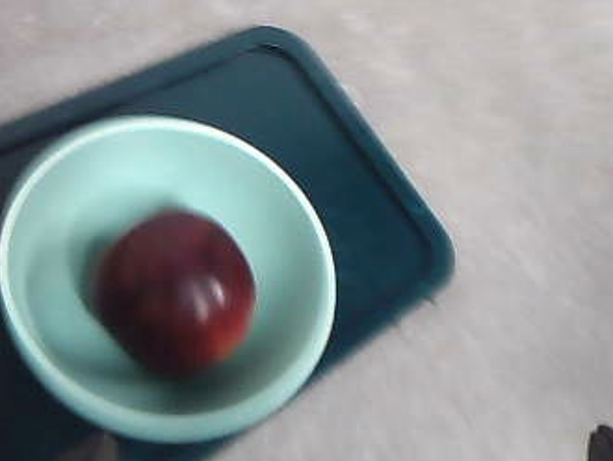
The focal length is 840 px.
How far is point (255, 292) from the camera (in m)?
0.332
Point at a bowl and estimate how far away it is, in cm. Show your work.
Pixel: (112, 171)
Endpoints: (166, 118), (166, 441)
Size in pixels = 441 - 118 = 323 px
Actual size ≈ 12.4 cm
Distance from the camera = focal length × actual size / size in pixels = 840 × 12.4 / 323 = 32.2 cm
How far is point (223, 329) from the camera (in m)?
0.313
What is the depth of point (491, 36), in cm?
50.5
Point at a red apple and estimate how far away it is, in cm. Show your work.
Pixel: (175, 283)
Endpoints: (122, 236), (233, 348)
Size in pixels = √((233 - 122)² + (348 - 236)²) = 158 px
Actual size ≈ 5.9 cm
Distance from the camera = focal length × actual size / size in pixels = 840 × 5.9 / 158 = 31.4 cm
